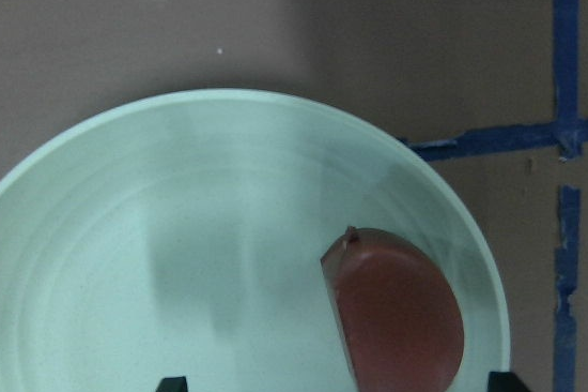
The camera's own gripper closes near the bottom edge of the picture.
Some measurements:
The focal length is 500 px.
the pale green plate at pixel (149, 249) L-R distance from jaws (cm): left by 6.7
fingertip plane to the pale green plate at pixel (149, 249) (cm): 2.7
